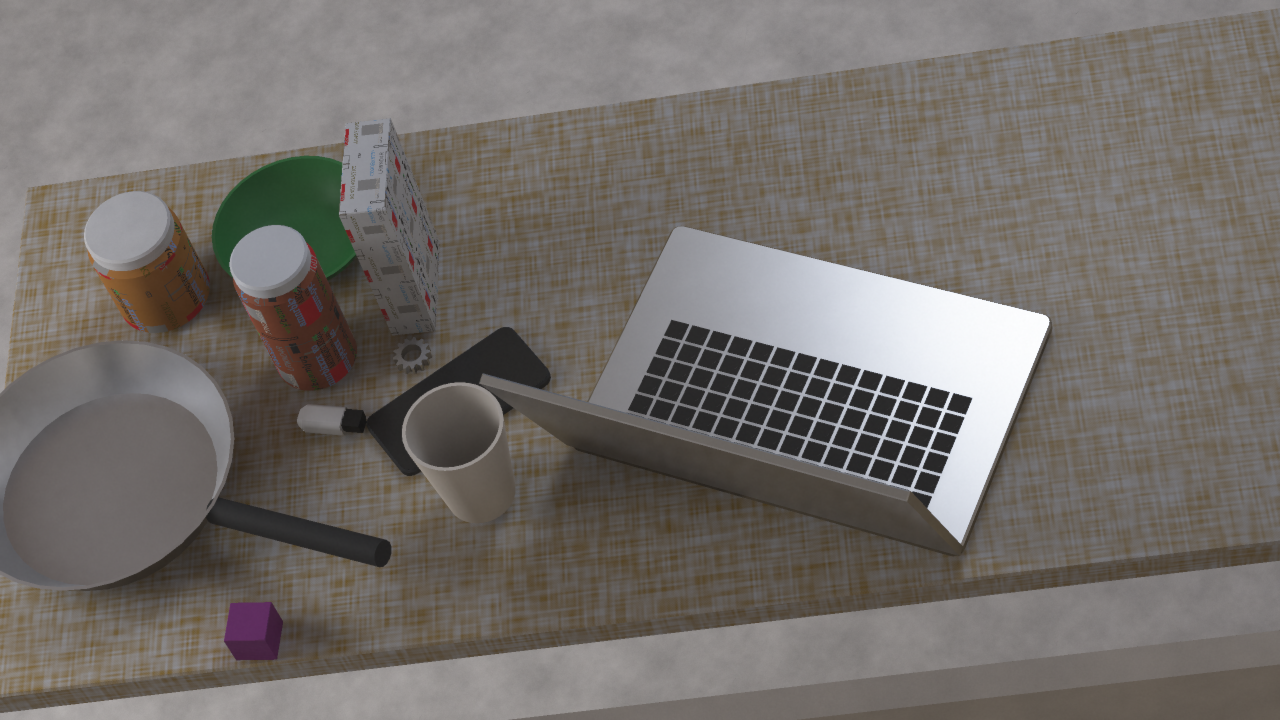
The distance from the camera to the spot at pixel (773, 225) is 2.2 m.
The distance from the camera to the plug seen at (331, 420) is 2.2 m.
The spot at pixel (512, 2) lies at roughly 3.4 m from the camera.
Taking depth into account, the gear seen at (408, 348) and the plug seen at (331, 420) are 0.1 m apart.
